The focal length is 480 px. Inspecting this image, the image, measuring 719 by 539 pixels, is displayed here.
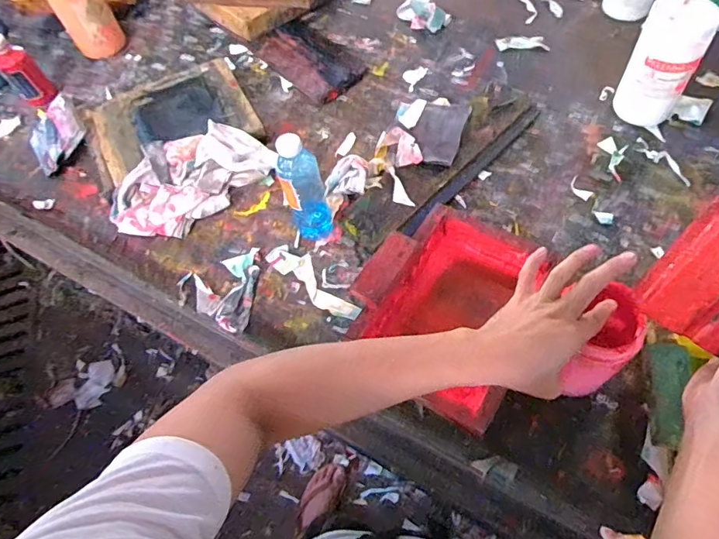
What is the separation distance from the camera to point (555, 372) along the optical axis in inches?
17.22

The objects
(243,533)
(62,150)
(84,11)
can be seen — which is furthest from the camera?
(243,533)

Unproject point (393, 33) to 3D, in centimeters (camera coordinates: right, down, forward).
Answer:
(7.5, -50.5, 101.7)

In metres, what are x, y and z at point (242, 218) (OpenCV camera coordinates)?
(-0.193, -0.085, 0.796)

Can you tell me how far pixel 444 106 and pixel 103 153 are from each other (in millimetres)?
610

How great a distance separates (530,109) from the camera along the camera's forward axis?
2.712 feet

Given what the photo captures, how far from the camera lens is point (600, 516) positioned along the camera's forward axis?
1.728 ft

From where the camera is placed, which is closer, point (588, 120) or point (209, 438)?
point (209, 438)

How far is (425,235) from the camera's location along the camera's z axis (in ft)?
2.266

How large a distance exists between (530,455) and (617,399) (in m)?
0.132

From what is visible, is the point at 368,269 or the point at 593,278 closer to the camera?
the point at 593,278

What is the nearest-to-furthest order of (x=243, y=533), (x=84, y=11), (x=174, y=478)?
(x=174, y=478) → (x=84, y=11) → (x=243, y=533)

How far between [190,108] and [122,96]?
0.505 ft

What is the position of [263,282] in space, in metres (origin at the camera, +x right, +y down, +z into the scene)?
(-0.144, 0.020, 0.731)

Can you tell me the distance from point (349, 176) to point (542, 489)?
0.520 m

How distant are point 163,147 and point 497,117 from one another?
1.863 ft

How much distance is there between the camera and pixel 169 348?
1.774 m

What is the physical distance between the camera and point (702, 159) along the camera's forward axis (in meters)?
0.754

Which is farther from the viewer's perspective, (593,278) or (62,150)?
(62,150)

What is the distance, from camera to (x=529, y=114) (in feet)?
2.703

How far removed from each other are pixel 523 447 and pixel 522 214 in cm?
35.0

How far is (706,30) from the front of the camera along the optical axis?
66.4 cm

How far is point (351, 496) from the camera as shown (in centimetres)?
143.6
